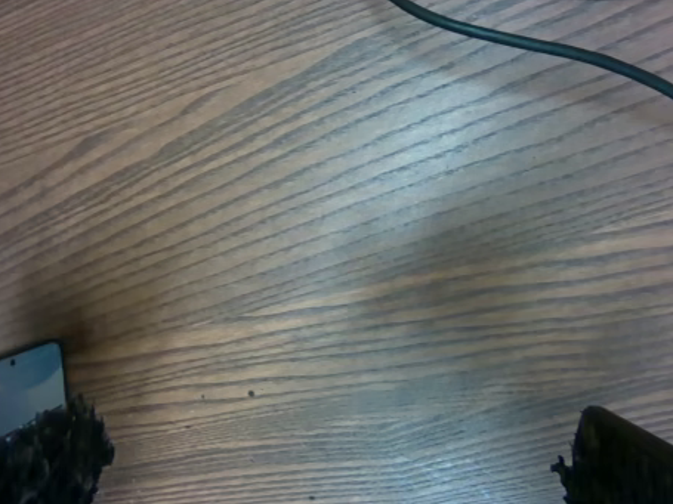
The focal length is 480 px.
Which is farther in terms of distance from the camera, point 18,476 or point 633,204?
point 633,204

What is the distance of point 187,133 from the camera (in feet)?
0.85

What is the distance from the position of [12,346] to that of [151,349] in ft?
0.32

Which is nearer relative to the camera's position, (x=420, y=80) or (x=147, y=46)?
(x=420, y=80)

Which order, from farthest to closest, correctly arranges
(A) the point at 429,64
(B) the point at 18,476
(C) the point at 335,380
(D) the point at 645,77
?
(C) the point at 335,380
(A) the point at 429,64
(D) the point at 645,77
(B) the point at 18,476

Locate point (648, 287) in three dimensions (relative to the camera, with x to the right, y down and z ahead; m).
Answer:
(0.143, 0.016, 0.216)

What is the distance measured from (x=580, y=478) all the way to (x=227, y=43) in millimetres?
244

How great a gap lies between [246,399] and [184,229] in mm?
100

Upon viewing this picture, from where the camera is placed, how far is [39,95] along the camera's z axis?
0.915 ft

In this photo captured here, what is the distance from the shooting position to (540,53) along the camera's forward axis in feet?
0.71

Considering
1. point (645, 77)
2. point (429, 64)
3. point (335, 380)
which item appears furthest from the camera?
point (335, 380)

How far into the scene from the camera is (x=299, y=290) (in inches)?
10.00

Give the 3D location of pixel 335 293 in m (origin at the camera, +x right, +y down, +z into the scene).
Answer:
(-0.001, 0.022, 0.250)

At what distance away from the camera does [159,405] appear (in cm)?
28.0

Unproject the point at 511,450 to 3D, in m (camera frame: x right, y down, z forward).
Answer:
(0.087, 0.099, 0.237)

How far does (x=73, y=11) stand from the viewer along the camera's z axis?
10.59 inches

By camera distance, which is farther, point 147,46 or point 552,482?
point 147,46

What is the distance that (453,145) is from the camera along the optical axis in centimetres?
23.0

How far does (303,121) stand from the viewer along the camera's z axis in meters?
0.24

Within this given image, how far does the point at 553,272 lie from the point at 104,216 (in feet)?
0.80

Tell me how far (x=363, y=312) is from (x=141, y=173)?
0.14 metres

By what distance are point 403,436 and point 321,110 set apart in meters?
0.17

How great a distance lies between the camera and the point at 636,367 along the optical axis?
220 millimetres
